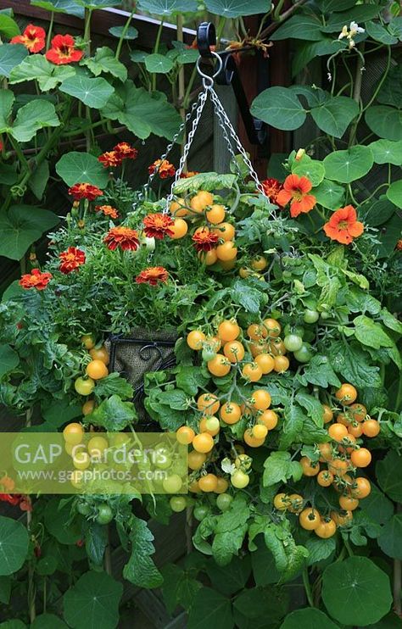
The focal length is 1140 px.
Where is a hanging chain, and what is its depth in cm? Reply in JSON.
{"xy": [223, 125], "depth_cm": 166.3}
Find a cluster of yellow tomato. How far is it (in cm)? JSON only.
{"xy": [337, 464], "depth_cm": 147.3}
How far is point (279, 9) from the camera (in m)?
1.866
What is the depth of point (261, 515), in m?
1.456
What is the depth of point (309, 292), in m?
1.482
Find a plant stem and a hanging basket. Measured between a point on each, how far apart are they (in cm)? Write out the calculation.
Plant stem: at (155, 52), depth ≈ 187.7 cm
Hanging basket: at (142, 361), depth ≈ 147.3 cm
Offset across the image ≈ 49.4 cm
Depth offset = 187.7 - 147.3 = 40.4 cm
Distance = sqrt(offset across the image^2 + depth offset^2) = sqrt(49.4^2 + 40.4^2) = 63.8 cm
